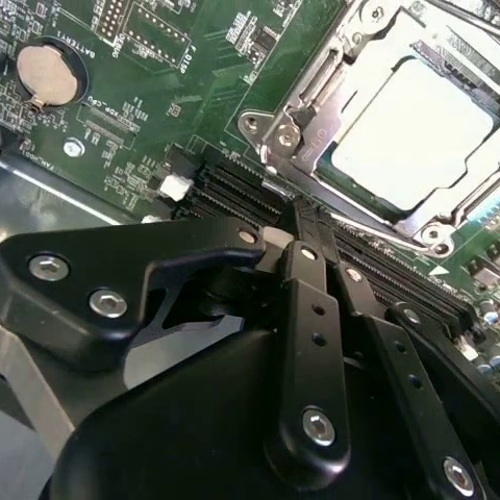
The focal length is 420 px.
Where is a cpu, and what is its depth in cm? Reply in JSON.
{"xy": [414, 130], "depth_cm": 13.7}
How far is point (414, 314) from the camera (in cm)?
11.9
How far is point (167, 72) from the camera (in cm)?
13.9
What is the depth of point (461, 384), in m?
0.098
